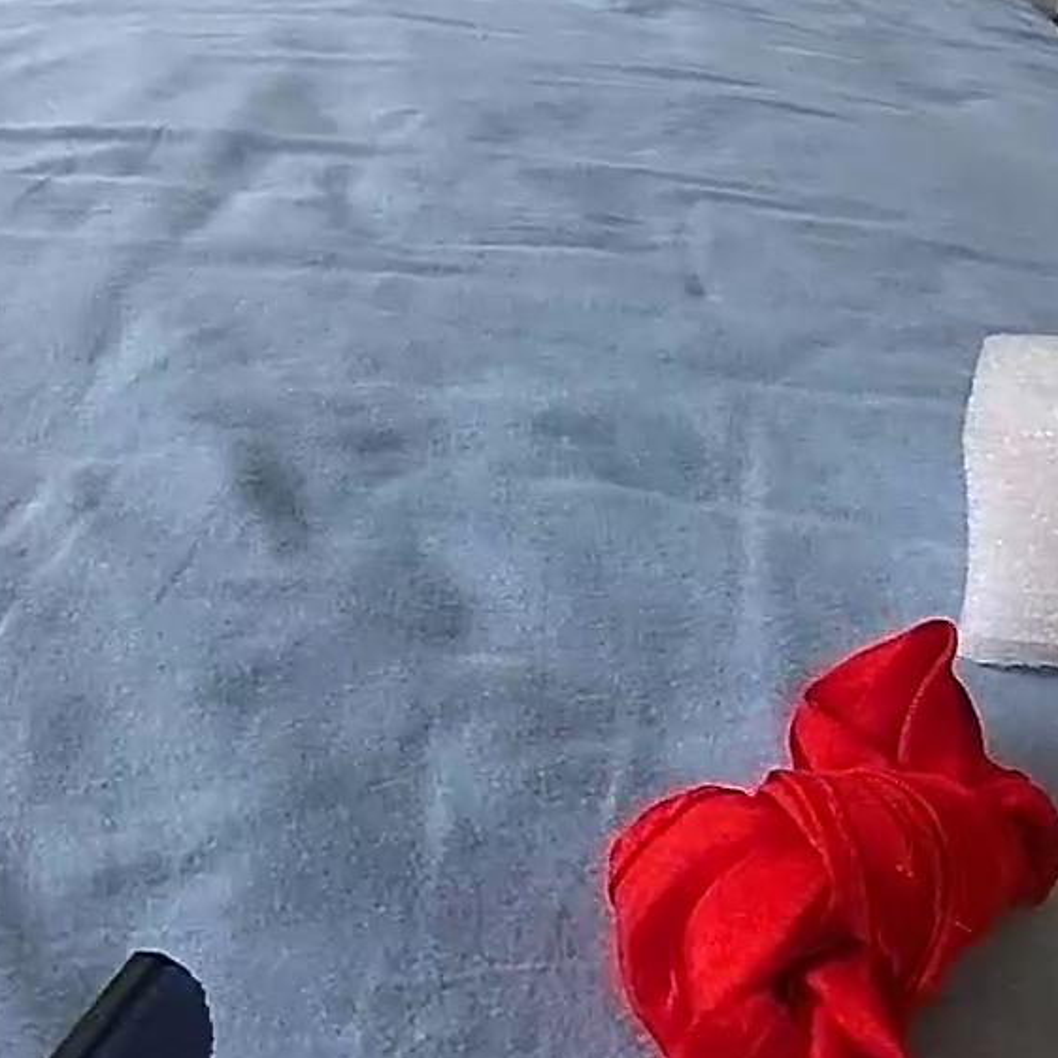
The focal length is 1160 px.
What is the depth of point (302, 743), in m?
0.20
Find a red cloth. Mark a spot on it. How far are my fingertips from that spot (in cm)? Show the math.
Where the fingertips would meet: at (674, 942), depth ≈ 13.1 cm
Red cloth: at (789, 923), depth ≈ 15.6 cm
Ahead = object depth − fingertip depth = 15.6 − 13.1 = 2.5 cm
Right of the fingertips ≈ 1.6 cm
Down from the fingertips ≈ 0.4 cm
Total distance = √(ahead² + right² + down²) = √(2.5² + 1.6² + 0.4²) = 3.0 cm
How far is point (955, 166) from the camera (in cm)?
55.1
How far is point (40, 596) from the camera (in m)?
0.22
